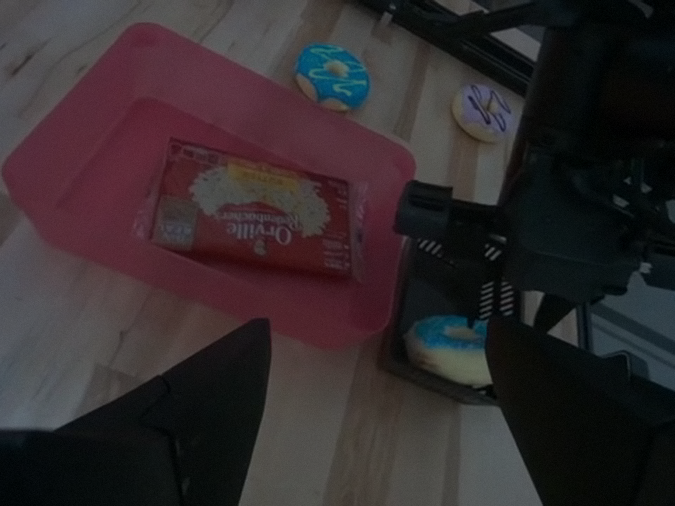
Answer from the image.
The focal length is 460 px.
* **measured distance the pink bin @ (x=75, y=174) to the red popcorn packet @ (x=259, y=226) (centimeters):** 14.1
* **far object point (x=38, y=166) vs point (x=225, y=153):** point (x=225, y=153)
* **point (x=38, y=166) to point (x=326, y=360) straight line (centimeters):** 23.8
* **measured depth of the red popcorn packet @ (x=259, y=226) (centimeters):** 36.6
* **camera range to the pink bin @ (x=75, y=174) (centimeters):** 34.1
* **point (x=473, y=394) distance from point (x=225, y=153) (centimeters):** 27.9
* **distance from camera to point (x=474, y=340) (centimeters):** 33.3
